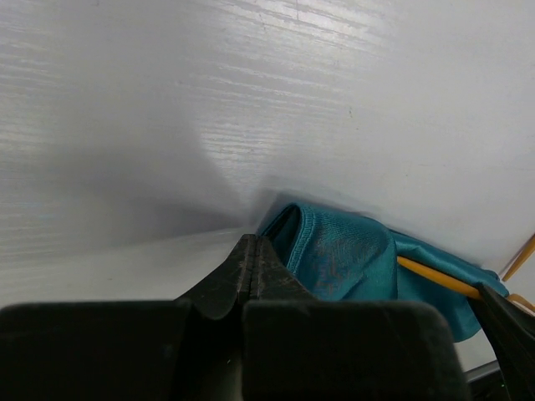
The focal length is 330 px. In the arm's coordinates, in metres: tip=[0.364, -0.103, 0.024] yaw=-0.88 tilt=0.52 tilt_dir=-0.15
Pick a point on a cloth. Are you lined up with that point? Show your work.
Cloth: at (340, 254)
Spot straight below the gripper: (247, 226)
Offset right in the image ≈ 0.042 m
Offset up in the image ≈ -0.017 m
Image right, in the arm's axes = (cos(yaw), sin(yaw)) = (cos(-0.88), sin(-0.88)) = (0.637, -0.771)
Image up, in the arm's axes = (-sin(yaw), cos(yaw)) = (0.771, 0.637)
Move = offset right × image right + offset up × image up = 0.042 × (0.637, -0.771) + (-0.017) × (0.771, 0.637) = (0.014, -0.043) m
Target = tip + move = (0.364, -0.103) + (0.014, -0.043) = (0.378, -0.146) m
Length of the move = √(0.014² + (-0.043)²) = 0.045 m
Lined up (within 0.02 m)? 0.045 ≥ 0.02, so no
